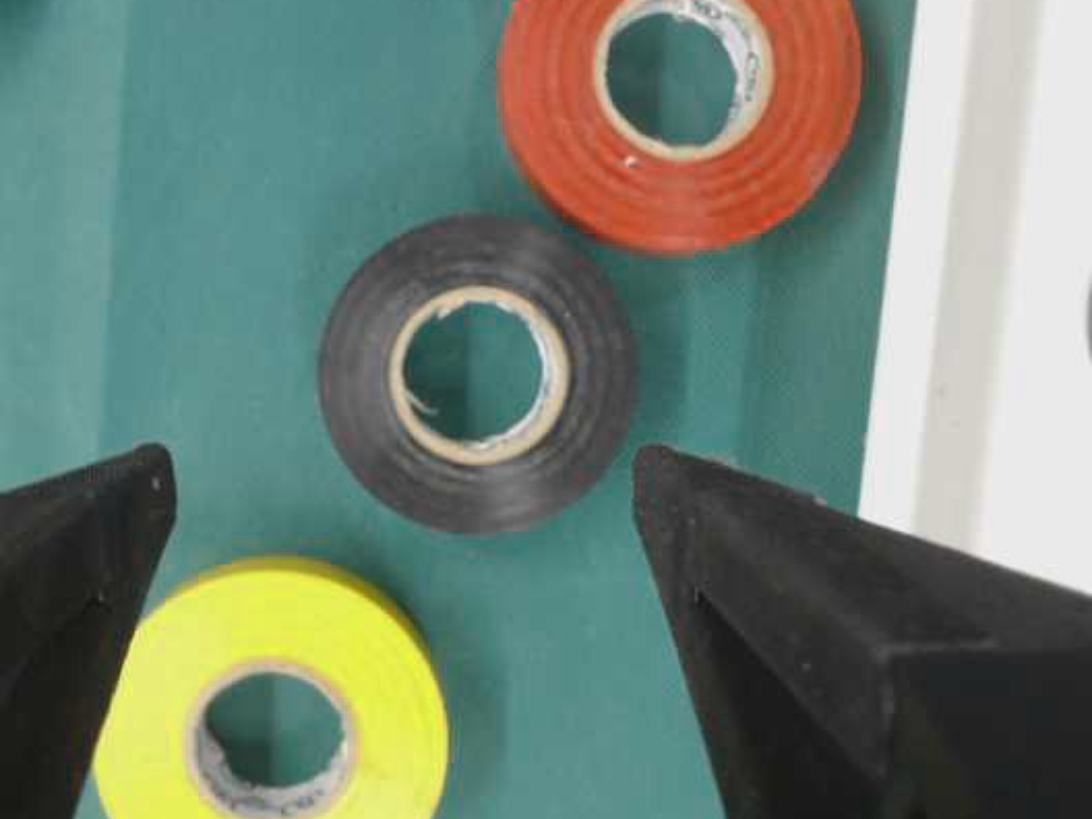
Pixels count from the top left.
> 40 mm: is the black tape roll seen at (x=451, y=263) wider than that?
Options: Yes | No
Yes
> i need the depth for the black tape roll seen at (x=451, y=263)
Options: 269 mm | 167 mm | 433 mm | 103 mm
269 mm
